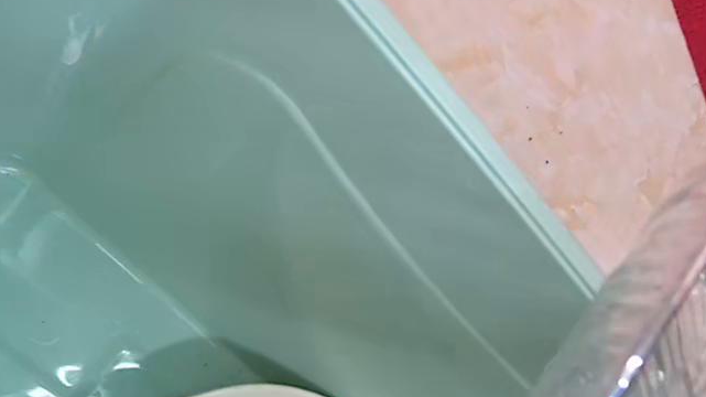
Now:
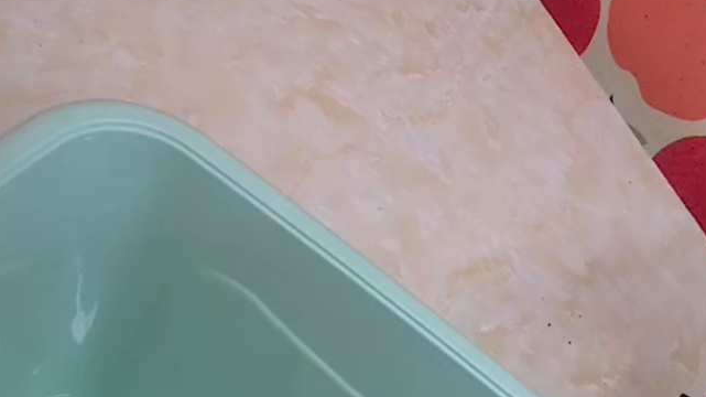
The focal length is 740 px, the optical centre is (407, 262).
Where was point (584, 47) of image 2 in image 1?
out of view
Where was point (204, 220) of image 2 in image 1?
out of view
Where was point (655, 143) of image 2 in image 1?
out of view
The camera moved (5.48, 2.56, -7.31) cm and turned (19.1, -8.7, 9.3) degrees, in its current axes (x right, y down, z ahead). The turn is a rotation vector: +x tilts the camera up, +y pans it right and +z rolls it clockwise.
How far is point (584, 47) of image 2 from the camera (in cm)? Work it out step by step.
Match in image 1: out of view, so can't triangulate
Depth by eye ≈ 90.2 cm
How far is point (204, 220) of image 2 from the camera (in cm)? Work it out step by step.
Match in image 1: out of view, so can't triangulate
Depth by eye ≈ 29.3 cm
